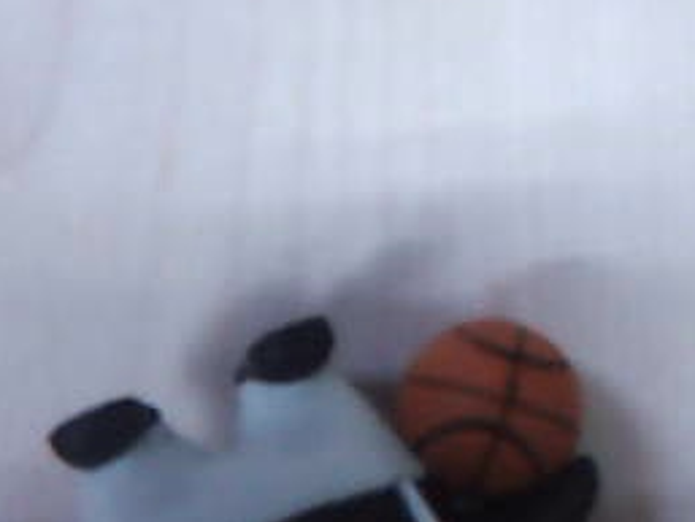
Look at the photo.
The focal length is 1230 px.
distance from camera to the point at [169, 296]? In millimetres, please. 113 mm.
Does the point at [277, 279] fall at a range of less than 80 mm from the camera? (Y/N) N.
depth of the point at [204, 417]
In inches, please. 4.4 in.
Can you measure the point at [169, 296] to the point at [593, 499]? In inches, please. 1.6 in.
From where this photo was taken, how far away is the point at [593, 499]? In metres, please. 0.100 m.
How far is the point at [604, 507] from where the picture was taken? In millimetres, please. 110 mm.
